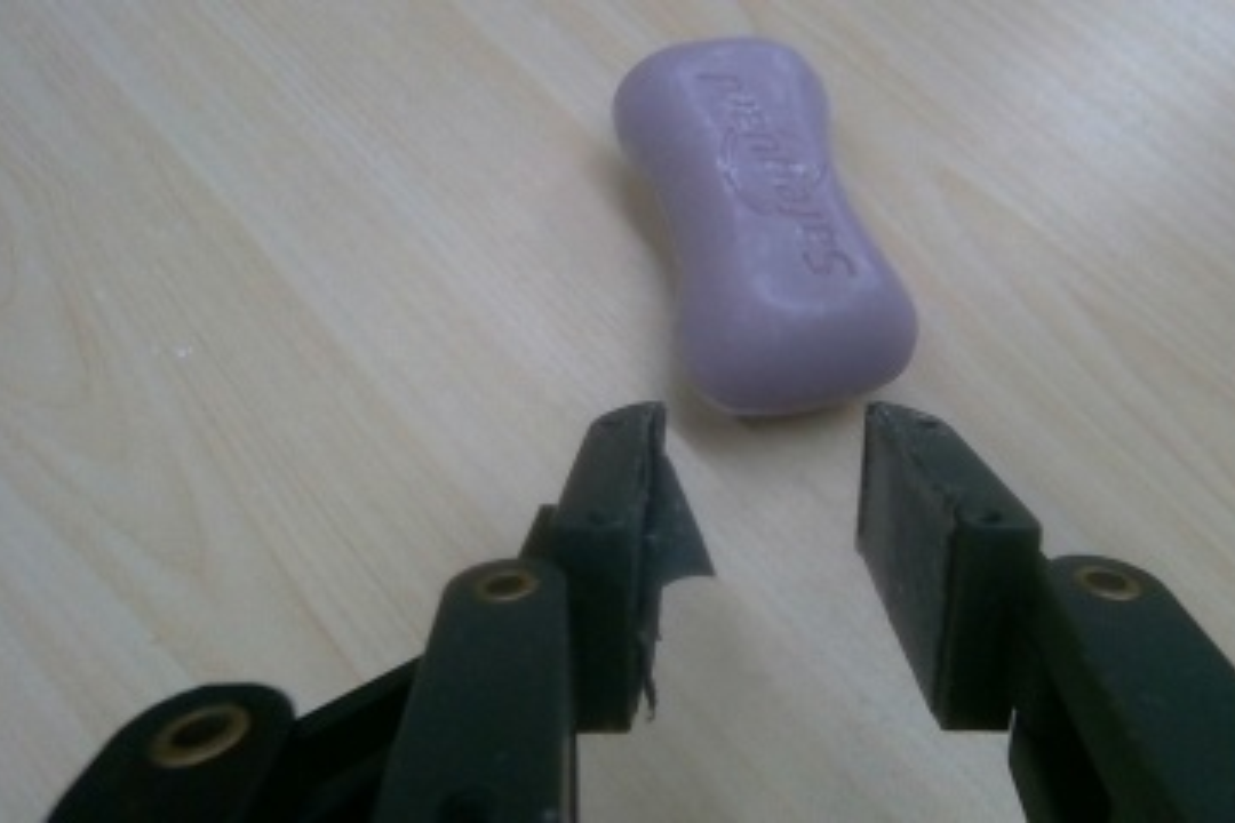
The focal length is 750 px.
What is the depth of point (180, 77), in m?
0.186
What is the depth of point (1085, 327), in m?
0.193
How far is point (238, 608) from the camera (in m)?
0.145
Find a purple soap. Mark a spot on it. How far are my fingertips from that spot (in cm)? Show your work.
Where the fingertips would meet: pixel (754, 454), depth ≈ 11.2 cm
Purple soap: pixel (801, 327), depth ≈ 14.7 cm
Forward = object depth - fingertip depth = 14.7 - 11.2 = 3.5 cm
Right of the fingertips ≈ 1.2 cm
Down from the fingertips ≈ -2.3 cm
Distance = √(forward² + right² + down²) = √(3.5² + 1.2² + (-2.3)²) = 4.4 cm
